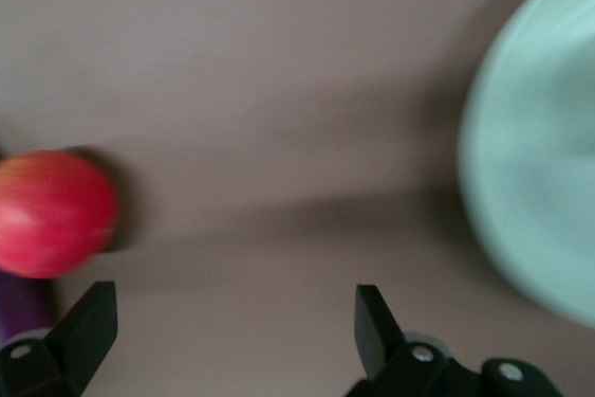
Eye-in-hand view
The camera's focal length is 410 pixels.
<question>Which way should the eggplant slide to reach the farther side edge of the photo, right or left?</question>
<answer>right</answer>
<question>In a left-right mirrored copy of this photo, which side shows the eggplant, right or left?</question>
<answer>right</answer>
<question>In pixel coordinates with the origin at the top-left and y increasing downward, which has the larger y value: the apple or the eggplant?</question>
<answer>the eggplant</answer>
<question>If the apple must end up exactly halfway across the photo, which way does it travel, left or right?</question>
<answer>right</answer>
